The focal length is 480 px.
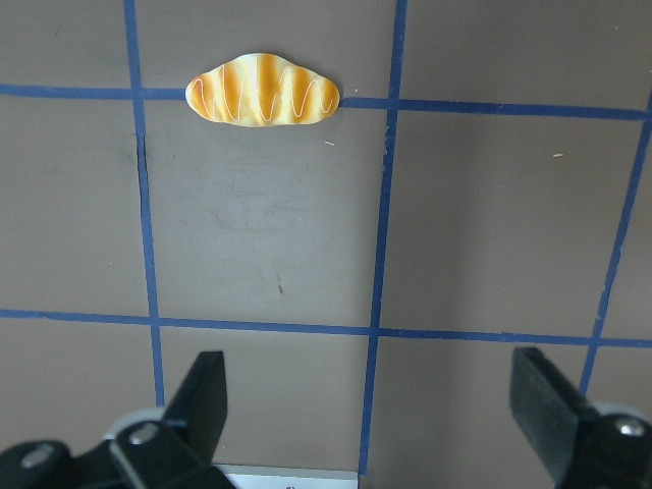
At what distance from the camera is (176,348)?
1.726ft

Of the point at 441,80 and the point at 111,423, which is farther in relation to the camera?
the point at 111,423

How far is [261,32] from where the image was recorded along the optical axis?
0.42 meters

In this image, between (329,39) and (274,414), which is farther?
(274,414)

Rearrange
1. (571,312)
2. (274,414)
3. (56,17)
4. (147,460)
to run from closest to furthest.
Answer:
(147,460), (56,17), (571,312), (274,414)

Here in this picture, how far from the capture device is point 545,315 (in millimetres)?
502

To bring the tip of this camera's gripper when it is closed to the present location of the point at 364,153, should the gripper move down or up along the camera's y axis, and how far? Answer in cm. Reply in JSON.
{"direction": "up", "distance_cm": 12.4}

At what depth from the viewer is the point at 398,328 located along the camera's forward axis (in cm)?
51.1

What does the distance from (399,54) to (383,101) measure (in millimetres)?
42

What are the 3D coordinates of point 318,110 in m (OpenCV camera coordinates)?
(-0.014, -0.116, 0.416)

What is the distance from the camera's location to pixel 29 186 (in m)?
0.47

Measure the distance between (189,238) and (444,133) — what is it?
0.27 meters

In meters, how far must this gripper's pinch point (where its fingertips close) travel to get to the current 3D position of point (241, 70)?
0.32

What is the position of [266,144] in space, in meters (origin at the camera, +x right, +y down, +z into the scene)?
(-0.064, -0.094, 0.452)

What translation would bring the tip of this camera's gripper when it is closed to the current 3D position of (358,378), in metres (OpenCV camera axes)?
(0.015, 0.113, 0.373)

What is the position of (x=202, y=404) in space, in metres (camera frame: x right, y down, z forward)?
(-0.032, 0.040, 0.117)

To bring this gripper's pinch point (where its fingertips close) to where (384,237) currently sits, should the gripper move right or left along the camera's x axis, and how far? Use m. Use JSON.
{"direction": "right", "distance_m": 0.039}

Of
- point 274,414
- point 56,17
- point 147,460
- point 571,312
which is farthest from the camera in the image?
point 274,414

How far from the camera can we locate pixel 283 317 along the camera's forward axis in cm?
51.1

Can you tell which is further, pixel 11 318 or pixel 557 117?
pixel 11 318

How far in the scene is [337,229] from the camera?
1.566 ft

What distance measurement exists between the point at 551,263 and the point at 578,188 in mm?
78

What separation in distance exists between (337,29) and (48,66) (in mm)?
266

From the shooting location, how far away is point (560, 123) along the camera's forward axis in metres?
0.44

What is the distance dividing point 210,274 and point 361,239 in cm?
16.1

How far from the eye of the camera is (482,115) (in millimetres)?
439

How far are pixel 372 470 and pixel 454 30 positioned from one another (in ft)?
1.60
